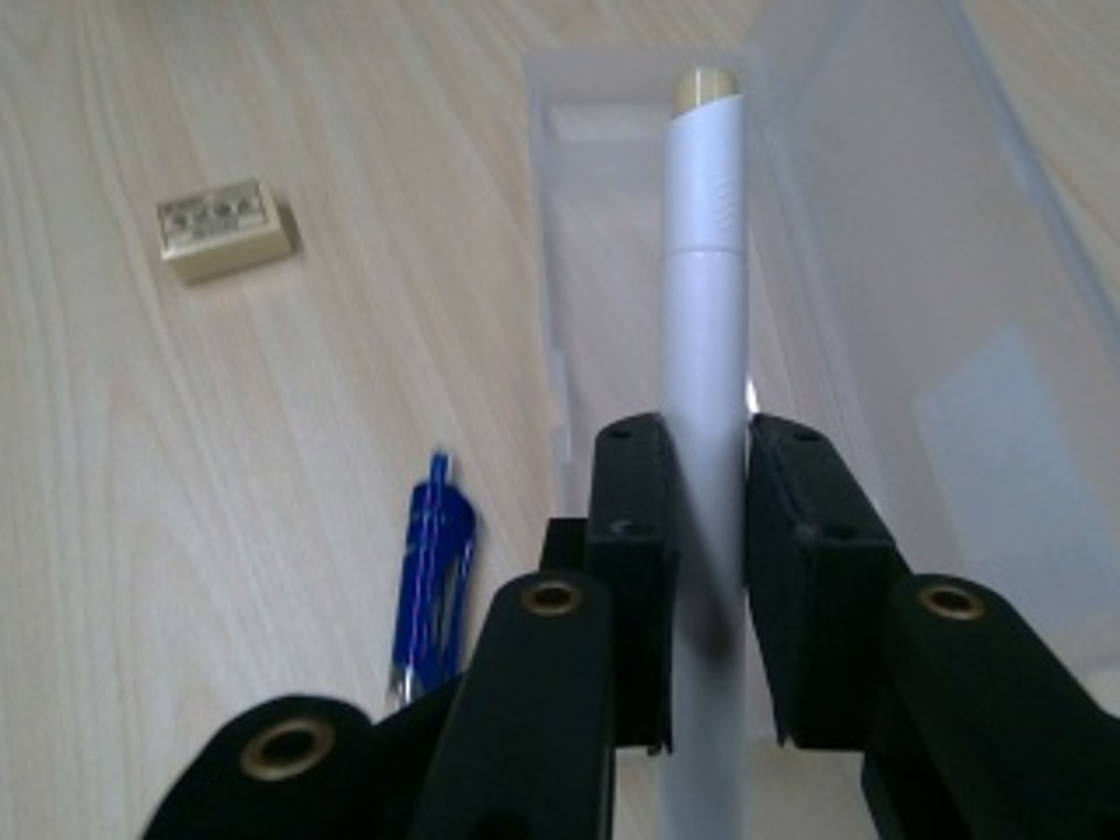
The real-world width of the small yellowish labelled block @ (225, 236) is close to 0.031 m.
Of the small yellowish labelled block @ (225, 236) and the slim white pen @ (705, 288), the one sitting further away is the small yellowish labelled block.
Measured point to point, the small yellowish labelled block @ (225, 236) and the slim white pen @ (705, 288) are 0.173 m apart.
